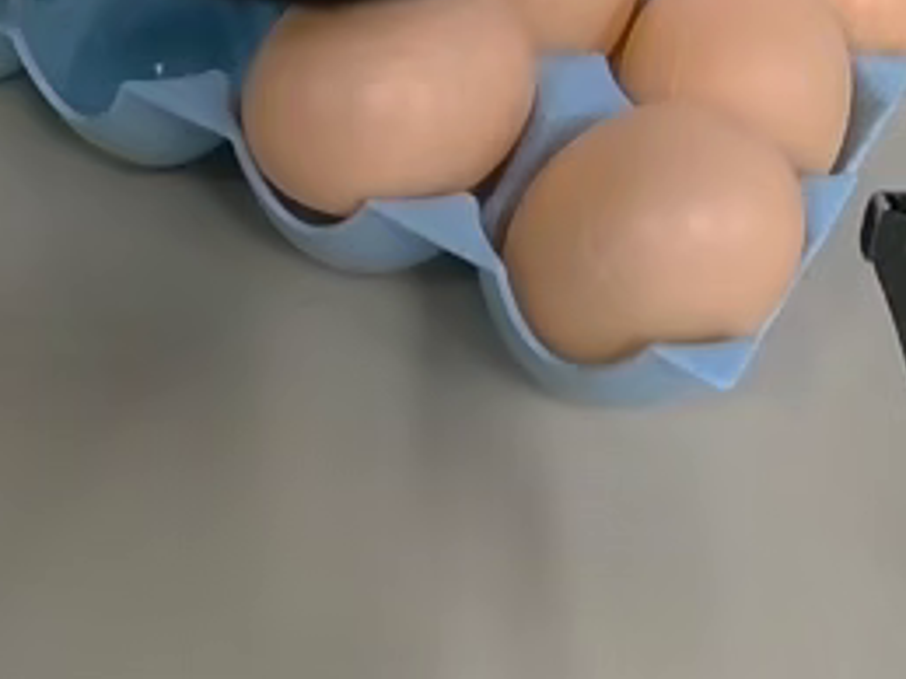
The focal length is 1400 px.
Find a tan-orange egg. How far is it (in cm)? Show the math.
Pixel: (397, 96)
Edges: (247, 126), (536, 75)
Span in pixels = √((536 − 247)² + (126 − 75)²) = 293 px
True span ≈ 4.8 cm
Depth = focal length × true span ÷ span in pixels = 1400 × 4.8 ÷ 293 = 22.9 cm
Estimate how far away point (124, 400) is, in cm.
21.5
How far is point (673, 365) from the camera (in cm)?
21.5
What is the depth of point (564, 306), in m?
0.219
